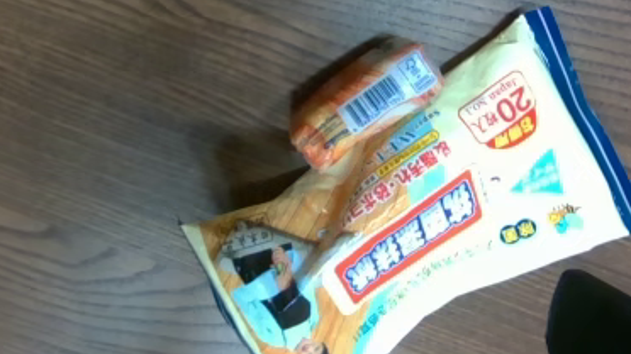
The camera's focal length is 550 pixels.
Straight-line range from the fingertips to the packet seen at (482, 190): 22.4 cm.
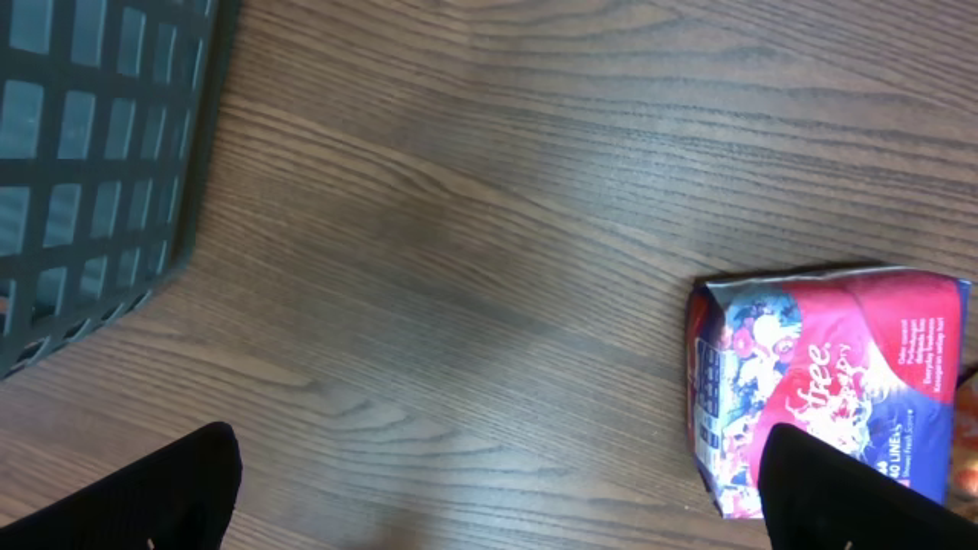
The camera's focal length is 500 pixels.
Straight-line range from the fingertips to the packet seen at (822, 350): 22.7 cm.
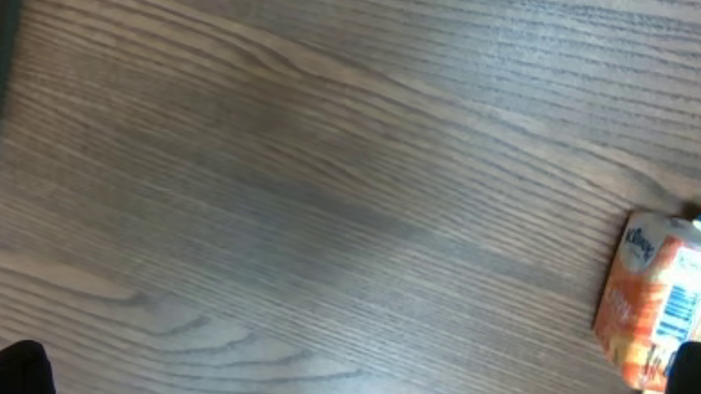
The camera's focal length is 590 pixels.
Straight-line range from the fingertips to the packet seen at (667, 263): 21.9 cm.
